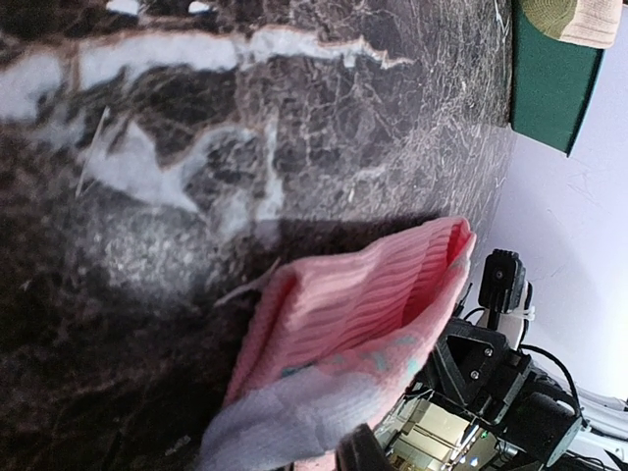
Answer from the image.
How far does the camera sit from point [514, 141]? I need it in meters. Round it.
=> Maybe 0.48 m.
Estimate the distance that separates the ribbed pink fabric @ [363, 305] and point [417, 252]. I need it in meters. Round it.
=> approx 0.04 m
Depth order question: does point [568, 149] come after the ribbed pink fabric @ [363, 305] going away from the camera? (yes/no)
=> yes
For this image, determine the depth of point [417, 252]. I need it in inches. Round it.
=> I'd say 5 in.
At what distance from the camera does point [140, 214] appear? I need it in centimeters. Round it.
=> The camera is 4 cm from point [140, 214].
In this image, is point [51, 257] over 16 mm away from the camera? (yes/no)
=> yes
